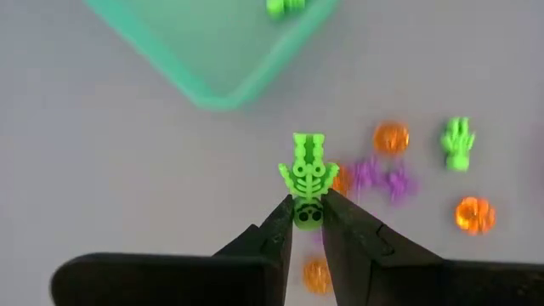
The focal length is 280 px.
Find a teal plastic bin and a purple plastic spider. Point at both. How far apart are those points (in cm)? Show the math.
Teal plastic bin: at (212, 42), depth ≈ 20.1 cm
Purple plastic spider: at (399, 182), depth ≈ 19.7 cm
Gap across the image ≈ 17.0 cm
Depth gap = 20.1 - 19.7 = 0.4 cm
Distance = √(gap across the image² + depth gap²) = √(17.0² + 0.4²) = 17.0 cm
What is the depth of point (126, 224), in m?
0.207
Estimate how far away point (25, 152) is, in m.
0.210
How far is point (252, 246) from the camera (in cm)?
6.2
